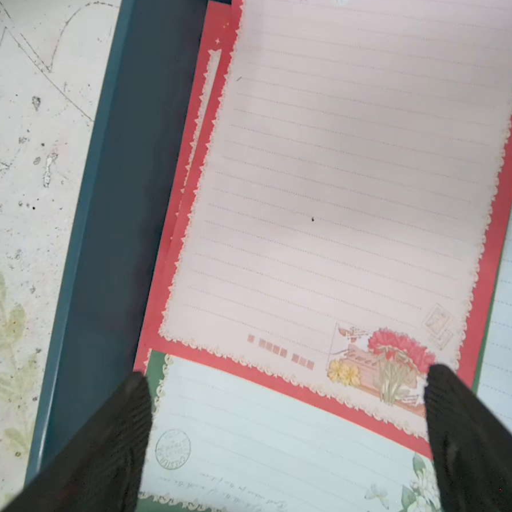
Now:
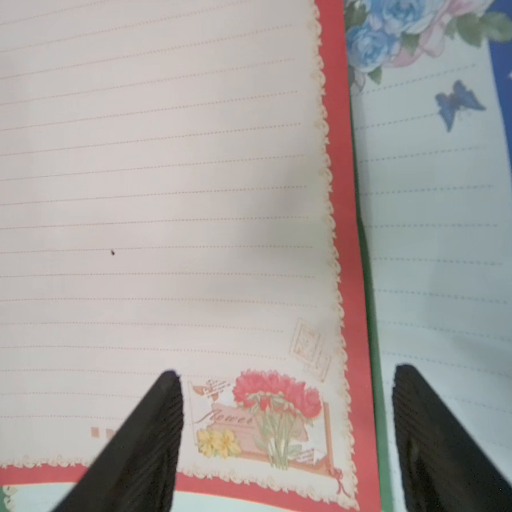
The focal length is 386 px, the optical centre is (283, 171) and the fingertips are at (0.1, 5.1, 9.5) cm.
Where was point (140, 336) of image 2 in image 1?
[312, 281]
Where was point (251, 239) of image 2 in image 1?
[420, 243]
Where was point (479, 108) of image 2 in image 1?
out of view
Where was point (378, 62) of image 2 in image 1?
out of view
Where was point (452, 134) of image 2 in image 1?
out of view
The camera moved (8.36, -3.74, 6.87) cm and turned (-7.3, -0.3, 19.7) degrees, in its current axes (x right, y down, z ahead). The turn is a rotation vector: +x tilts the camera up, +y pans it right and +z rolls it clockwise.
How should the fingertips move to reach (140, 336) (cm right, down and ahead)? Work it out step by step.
Match in image 1: (312, 281)
Lens distortion: small
With the camera's turn undone = (312, 281) rotated by (7.3, 0.3, -19.7) degrees = (340, 214)
Parallax in x = 340 - 140 = 200 px
Pixels from centre = 340 - 283 = 57 px
Depth = (focal length * move right - pixels from centre * move ahead) / parallax = (386 * 8.36 - 57 * 6.87) / 200 = (3226.96 - 391.59) / 200 = 2835.37 / 200 = 14.2 cm
Right of the camera: about -5.3 cm
Down from the camera: about 5.7 cm
Offset = (right, down, depth) - fingertips = (-5.3, 5.7, 14.2) - (0.1, 5.1, 9.5) = (-5.4, 0.6, 4.7) cm
If I closed now, would that point be between the fingertips? no
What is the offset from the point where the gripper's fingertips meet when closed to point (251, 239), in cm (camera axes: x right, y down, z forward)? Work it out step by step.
Match in image 1: (420, 243)
Lens distortion: small
With the camera's turn undone = (420, 243) rotated by (7.3, 0.3, -19.7) degrees = (429, 144)
Parallax in x = 429 - 251 = 178 px
Pixels from centre = 429 - 283 = 146 px
Depth = (focal length * move right - pixels from centre * move ahead) / parallax = (386 * 8.36 - 146 * 6.87) / 178 = (3226.96 - 1003.02) / 178 = 2223.94 / 178 = 12.5 cm
Right of the camera: about -1.0 cm
Down from the camera: about 2.0 cm
Offset = (right, down, depth) - fingertips = (-1.0, 2.0, 12.5) - (0.1, 5.1, 9.5) = (-1.1, -3.1, 3.0) cm
If I closed now, would that point be between the fingertips? no
